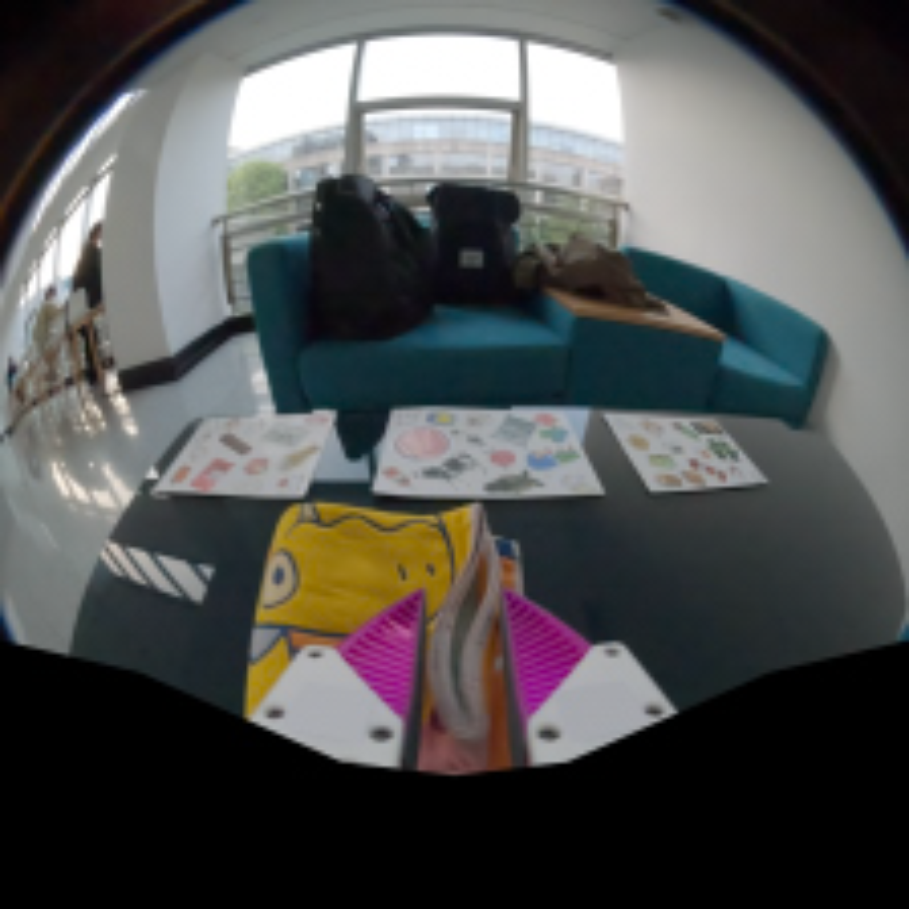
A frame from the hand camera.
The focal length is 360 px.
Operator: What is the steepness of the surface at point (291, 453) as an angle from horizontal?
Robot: approx. 1°
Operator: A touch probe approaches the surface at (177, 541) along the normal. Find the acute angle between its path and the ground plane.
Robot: approx. 90°
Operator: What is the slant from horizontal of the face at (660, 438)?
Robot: approx. 0°
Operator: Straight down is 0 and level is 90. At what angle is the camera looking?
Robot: approx. 53°
